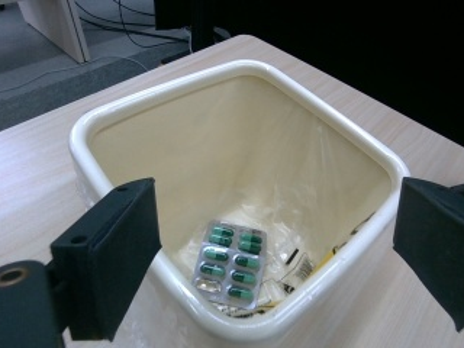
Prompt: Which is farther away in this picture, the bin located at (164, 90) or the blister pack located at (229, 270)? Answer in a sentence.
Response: Comparing the blister pack located at (229, 270) and the bin located at (164, 90), the more distant object is the blister pack.

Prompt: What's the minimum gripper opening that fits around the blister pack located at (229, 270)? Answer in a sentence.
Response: From the image, the width of the blister pack located at (229, 270) is estimated at 6 centimeters.

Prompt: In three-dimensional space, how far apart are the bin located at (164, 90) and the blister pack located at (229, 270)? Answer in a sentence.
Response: The segment joining the bin located at (164, 90) and the blister pack located at (229, 270) has a length of 16 centimeters.

